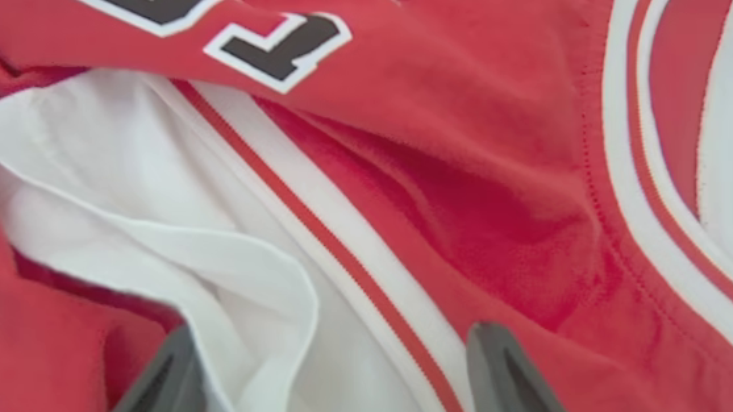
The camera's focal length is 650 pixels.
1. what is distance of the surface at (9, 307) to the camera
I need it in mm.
122mm.
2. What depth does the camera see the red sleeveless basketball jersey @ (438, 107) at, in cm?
It's roughly 14.3cm from the lens.
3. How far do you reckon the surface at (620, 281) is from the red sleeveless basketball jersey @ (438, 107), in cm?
They're about 6.2cm apart.
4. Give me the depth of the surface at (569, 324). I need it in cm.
Maybe 15.4cm.
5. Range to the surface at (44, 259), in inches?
That's 5.3in.
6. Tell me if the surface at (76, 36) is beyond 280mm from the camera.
No
